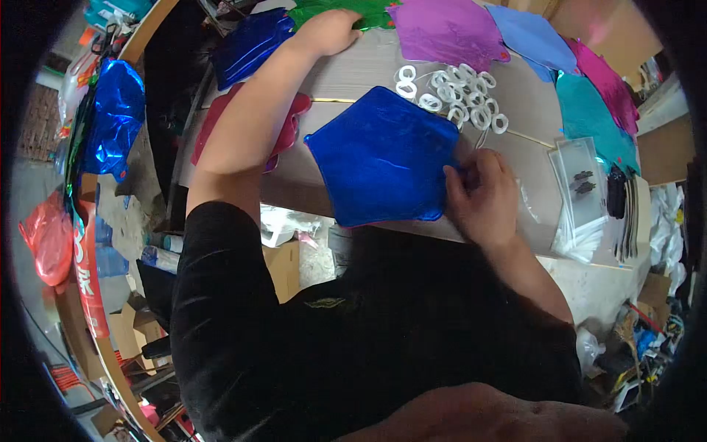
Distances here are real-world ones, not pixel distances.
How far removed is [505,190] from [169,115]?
5.228ft

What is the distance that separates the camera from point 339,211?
356 millimetres

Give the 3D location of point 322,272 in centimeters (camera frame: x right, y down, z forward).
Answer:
(-18.6, 31.9, 118.4)

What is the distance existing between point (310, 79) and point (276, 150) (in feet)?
0.52

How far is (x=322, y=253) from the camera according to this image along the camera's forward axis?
1.19m

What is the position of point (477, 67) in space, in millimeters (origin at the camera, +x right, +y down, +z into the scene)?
(230, -279, 321)

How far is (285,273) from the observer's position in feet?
3.22

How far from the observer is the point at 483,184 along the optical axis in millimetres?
247

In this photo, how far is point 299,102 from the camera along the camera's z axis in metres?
0.36

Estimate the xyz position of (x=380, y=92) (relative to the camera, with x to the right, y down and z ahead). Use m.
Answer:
(0.040, -0.210, 0.354)

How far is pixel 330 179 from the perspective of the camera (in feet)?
1.18

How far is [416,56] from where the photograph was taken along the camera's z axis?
340mm

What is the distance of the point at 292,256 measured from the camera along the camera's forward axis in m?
1.07

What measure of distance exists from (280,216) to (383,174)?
0.47 metres

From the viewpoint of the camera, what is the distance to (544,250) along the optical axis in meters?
0.29
